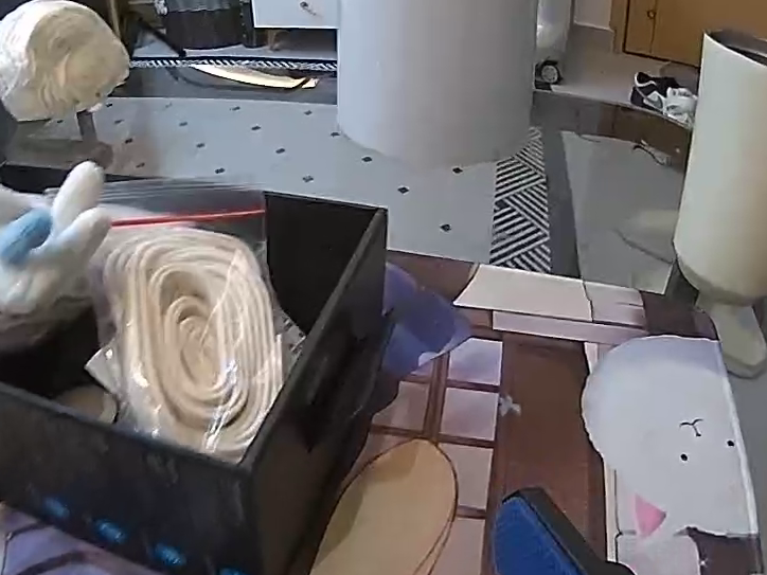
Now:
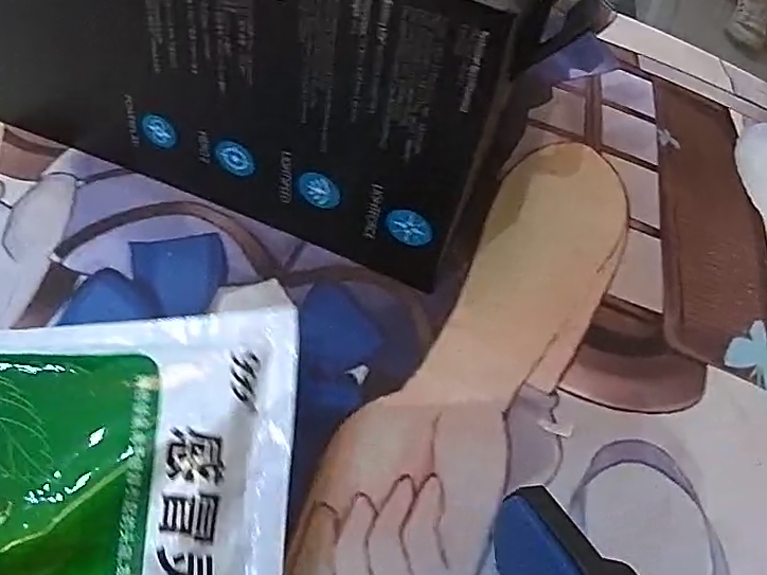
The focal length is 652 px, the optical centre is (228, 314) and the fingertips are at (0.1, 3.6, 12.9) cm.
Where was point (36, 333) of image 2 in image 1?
out of view
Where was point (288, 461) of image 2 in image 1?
out of view
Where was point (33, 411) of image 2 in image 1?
out of view
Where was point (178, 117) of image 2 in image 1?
[66, 500]
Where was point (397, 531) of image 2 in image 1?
out of view
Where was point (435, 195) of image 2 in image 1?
[245, 562]
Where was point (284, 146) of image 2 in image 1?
[140, 525]
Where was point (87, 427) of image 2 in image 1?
out of view
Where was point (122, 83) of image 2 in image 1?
[23, 473]
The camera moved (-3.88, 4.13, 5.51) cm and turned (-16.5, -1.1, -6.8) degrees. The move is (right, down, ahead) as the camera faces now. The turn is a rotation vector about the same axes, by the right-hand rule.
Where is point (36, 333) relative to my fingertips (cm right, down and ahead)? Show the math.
Same point in image 1: out of view, so can't triangulate
Depth ≈ 12.7 cm
Right of the camera ≈ -3.9 cm
Down from the camera ≈ 0.4 cm
Offset = (right, down, depth) − fingertips = (-3.9, 0.4, 12.7) − (0.1, 3.6, 12.9) = (-4.0, -3.2, -0.2) cm
Between the fingers? no
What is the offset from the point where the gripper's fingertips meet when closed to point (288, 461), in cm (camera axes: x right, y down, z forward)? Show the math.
Same point in image 1: out of view, so can't triangulate
Depth ≈ 11.4 cm
Right of the camera = (x − centre x) × depth ÷ focal length = (288 − 228) × 11.4 ÷ 652 = 1.0 cm
Down from the camera = (y − centre y) × depth ÷ focal length = (461 − 314) × 11.4 ÷ 652 = 2.6 cm
Offset = (right, down, depth) − fingertips = (1.0, 2.6, 11.4) − (0.1, 3.6, 12.9) = (0.9, -1.0, -1.5) cm
Between the fingers? maybe
